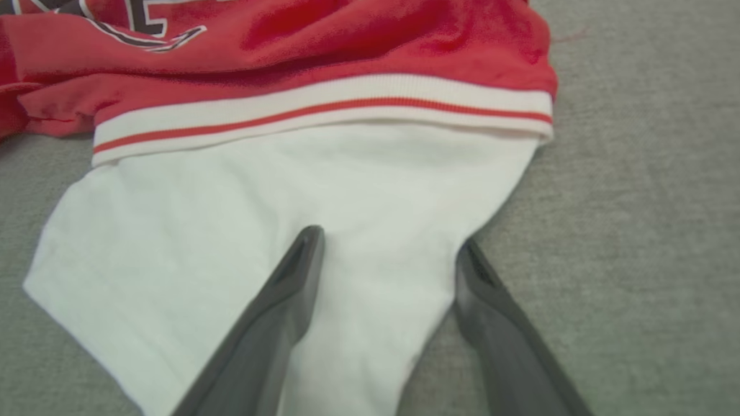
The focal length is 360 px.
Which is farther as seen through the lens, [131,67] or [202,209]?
[131,67]

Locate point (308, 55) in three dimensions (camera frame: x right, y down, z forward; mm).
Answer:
(-22, -56, 131)

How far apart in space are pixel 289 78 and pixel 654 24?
0.436 ft

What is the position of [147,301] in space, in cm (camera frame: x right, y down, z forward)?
(-6.6, 2.8, 10.6)

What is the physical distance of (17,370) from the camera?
0.339ft

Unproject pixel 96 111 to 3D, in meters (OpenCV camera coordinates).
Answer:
(-0.112, -0.039, 0.148)

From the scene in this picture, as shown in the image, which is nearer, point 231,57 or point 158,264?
point 158,264

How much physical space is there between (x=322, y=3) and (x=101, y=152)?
102 millimetres

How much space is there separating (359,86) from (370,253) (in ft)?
0.196

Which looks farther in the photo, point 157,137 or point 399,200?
point 157,137

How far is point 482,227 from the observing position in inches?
3.92

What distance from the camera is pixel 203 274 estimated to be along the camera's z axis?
0.106 meters

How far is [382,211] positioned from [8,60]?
17.9 cm

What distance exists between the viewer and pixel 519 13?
117 mm

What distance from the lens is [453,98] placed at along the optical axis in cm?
11.3

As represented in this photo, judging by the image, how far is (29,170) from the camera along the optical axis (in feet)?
0.494

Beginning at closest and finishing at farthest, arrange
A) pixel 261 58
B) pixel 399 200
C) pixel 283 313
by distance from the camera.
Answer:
pixel 283 313 → pixel 399 200 → pixel 261 58

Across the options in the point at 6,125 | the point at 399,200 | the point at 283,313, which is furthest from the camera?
the point at 6,125

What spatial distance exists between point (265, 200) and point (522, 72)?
0.304 ft

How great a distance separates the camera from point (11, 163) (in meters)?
0.156

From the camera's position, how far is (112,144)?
137mm

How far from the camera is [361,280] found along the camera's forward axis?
0.096 meters

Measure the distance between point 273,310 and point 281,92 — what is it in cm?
8.6
